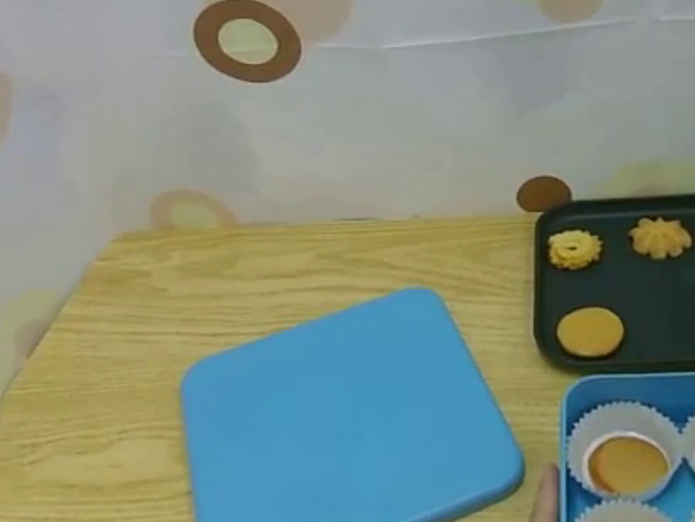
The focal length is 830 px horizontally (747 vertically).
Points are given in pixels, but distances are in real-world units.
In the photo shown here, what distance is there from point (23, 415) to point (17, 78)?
10.24 inches

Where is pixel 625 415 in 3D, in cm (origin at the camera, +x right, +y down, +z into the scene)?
(15.8, 9.8, 47.5)

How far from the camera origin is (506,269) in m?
0.607

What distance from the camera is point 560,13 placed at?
20.26 inches

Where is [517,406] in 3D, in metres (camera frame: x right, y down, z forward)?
(0.105, 0.099, 0.521)

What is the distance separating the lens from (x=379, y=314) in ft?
1.975

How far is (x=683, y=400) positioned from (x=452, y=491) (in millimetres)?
141

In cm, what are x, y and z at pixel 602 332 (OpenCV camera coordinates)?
(16.6, 5.2, 53.8)

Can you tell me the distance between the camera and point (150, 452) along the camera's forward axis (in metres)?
0.583

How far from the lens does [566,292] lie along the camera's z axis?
1.891 feet

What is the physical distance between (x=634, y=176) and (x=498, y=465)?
0.860ft

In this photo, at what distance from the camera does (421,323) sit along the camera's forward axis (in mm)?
585

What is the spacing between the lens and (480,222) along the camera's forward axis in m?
0.651

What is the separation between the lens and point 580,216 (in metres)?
0.623

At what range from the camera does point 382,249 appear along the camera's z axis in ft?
2.178
